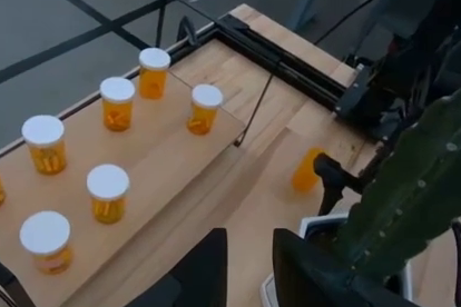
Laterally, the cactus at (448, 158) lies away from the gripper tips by 5 in right.
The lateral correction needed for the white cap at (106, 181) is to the left.
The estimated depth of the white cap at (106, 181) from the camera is 16 in.
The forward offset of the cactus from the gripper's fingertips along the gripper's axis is 5 in.
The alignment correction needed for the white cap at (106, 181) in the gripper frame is 5 in left and 3 in down.
